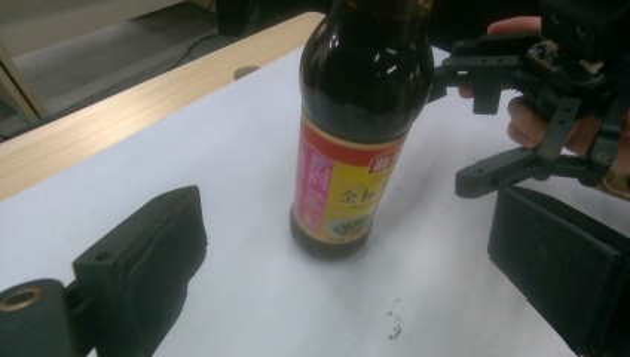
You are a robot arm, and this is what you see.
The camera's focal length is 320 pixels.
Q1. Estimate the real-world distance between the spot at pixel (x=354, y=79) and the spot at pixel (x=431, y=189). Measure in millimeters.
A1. 222

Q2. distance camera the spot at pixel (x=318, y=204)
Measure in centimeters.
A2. 20.2

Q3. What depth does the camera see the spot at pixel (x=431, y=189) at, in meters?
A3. 0.329

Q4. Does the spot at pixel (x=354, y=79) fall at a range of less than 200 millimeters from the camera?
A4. Yes

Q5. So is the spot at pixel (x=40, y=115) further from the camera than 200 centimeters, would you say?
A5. No

